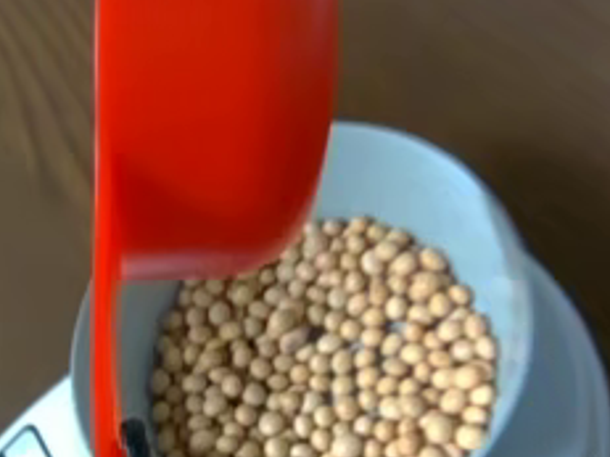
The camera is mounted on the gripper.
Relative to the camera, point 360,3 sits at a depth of 37.8 cm.
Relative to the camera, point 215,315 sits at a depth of 26.0 cm.
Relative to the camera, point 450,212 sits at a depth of 22.9 cm.
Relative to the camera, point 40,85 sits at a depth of 42.6 cm.
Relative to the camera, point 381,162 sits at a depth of 23.9 cm.
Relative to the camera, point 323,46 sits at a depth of 10.8 cm.
